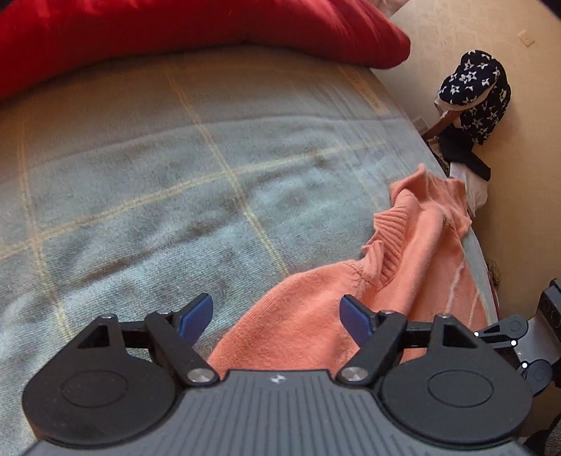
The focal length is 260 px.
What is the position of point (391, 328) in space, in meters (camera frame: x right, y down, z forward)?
(0.041, 0.033, 0.083)

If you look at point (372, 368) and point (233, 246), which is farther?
point (233, 246)

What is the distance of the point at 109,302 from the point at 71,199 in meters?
0.075

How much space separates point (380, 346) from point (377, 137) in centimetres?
38.6

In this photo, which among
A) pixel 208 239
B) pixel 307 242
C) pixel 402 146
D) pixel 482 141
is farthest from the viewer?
pixel 482 141

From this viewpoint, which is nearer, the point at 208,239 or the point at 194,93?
the point at 208,239

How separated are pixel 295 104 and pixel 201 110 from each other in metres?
0.128

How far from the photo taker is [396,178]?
1.173 feet

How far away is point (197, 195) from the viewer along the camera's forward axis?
0.183 m

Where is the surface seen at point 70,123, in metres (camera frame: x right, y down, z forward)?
(-0.167, -0.091, 0.146)

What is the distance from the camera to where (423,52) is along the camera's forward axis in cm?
108.0

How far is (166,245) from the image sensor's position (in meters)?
0.159

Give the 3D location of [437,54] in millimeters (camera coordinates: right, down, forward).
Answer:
(929, -1059, 1024)

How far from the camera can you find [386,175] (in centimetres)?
34.3

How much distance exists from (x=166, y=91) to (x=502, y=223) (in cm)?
173.9

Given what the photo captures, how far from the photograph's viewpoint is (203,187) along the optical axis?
18.8cm

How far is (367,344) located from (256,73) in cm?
31.8

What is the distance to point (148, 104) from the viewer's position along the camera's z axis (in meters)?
0.190

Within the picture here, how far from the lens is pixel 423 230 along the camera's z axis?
0.290m

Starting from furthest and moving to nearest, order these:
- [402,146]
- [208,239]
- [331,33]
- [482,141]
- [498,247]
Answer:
[498,247] > [482,141] > [402,146] > [331,33] > [208,239]

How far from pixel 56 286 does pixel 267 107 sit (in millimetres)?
258

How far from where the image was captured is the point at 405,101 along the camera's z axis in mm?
1308

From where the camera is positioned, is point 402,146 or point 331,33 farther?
point 402,146
